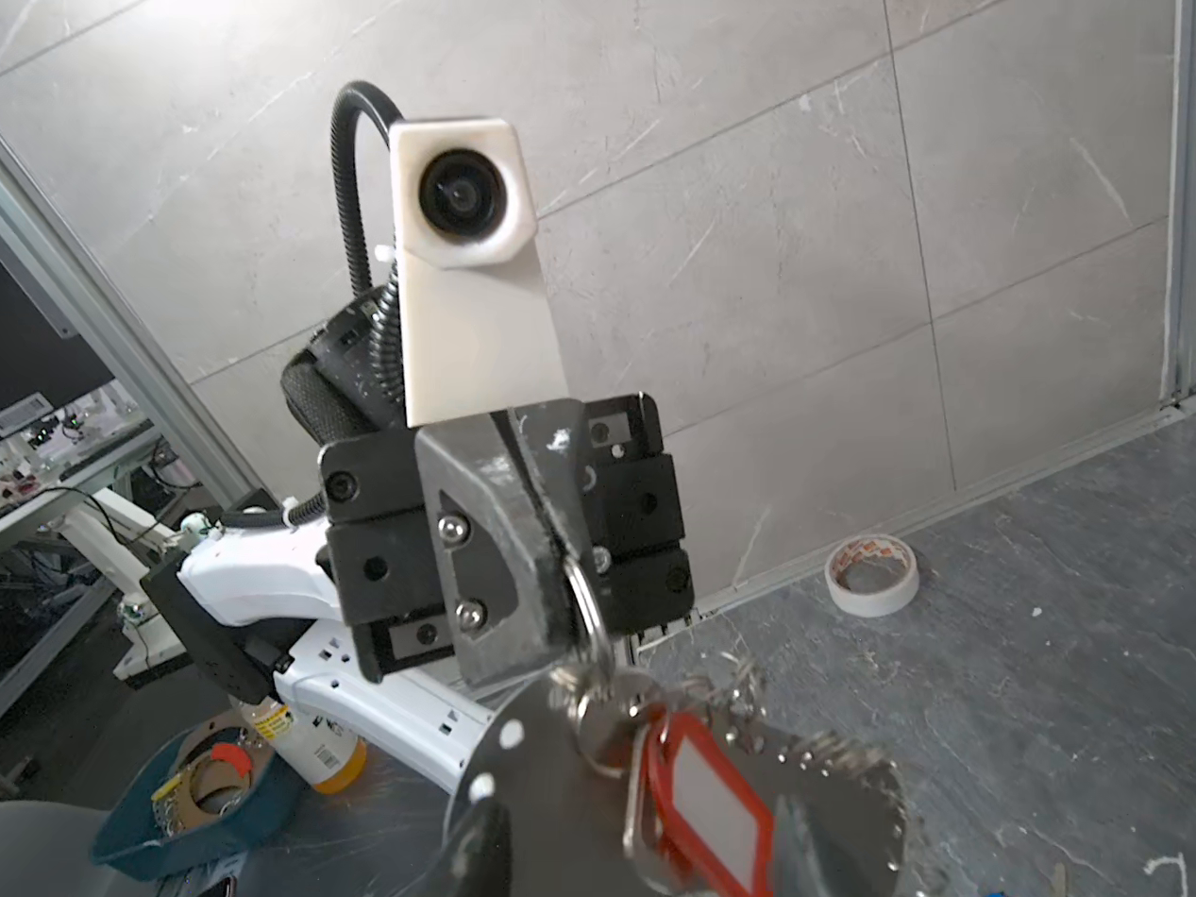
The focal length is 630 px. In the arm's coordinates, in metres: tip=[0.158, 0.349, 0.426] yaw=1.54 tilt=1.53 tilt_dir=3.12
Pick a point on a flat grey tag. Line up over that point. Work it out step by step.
Flat grey tag: at (542, 797)
Where the gripper would land: (640, 835)
Error right in the image ≈ -0.014 m
Error up in the image ≈ 0.006 m
Image right, in the arm's axes = (cos(yaw), sin(yaw)) = (cos(1.54), sin(1.54)) = (0.031, 1.000)
Image up, in the arm's axes = (-sin(yaw), cos(yaw)) = (-1.000, 0.031)
Move = error right × image right + error up × image up = -0.014 × (0.031, 1.000) + 0.006 × (-1.000, 0.031) = (-0.006, -0.014) m
Goal = tip + move = (0.158, 0.349) + (-0.006, -0.014) = (0.152, 0.335) m
Distance to move = √((-0.006)² + (-0.014)²) = 0.015 m
Already lined up (within 0.02 m)? 0.015 < 0.02, so yes
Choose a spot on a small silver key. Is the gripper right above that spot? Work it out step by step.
Small silver key: at (605, 728)
Where the gripper would land: (640, 835)
Error right in the image ≈ -0.002 m
Error up in the image ≈ 0.011 m
Image right, in the arm's axes = (cos(yaw), sin(yaw)) = (cos(1.54), sin(1.54)) = (0.031, 1.000)
Image up, in the arm's axes = (-sin(yaw), cos(yaw)) = (-1.000, 0.031)
Move = error right × image right + error up × image up = -0.002 × (0.031, 1.000) + 0.011 × (-1.000, 0.031) = (-0.011, -0.002) m
Goal = tip + move = (0.158, 0.349) + (-0.011, -0.002) = (0.147, 0.347) m
Distance to move = √((-0.011)² + (-0.002)²) = 0.011 m
Lined up (within 0.02 m)? 0.011 < 0.02, so yes
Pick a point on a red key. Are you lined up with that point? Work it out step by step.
Red key: at (709, 820)
Where the gripper would land: (640, 835)
Error right in the image ≈ 0.011 m
Error up in the image ≈ 0.001 m
Image right, in the arm's axes = (cos(yaw), sin(yaw)) = (cos(1.54), sin(1.54)) = (0.031, 1.000)
Image up, in the arm's axes = (-sin(yaw), cos(yaw)) = (-1.000, 0.031)
Move = error right × image right + error up × image up = 0.011 × (0.031, 1.000) + 0.001 × (-1.000, 0.031) = (-0.001, 0.011) m
Goal = tip + move = (0.158, 0.349) + (-0.001, 0.011) = (0.157, 0.360) m
Distance to move = √((-0.001)² + 0.011²) = 0.011 m
Lined up (within 0.02 m)? 0.011 < 0.02, so yes
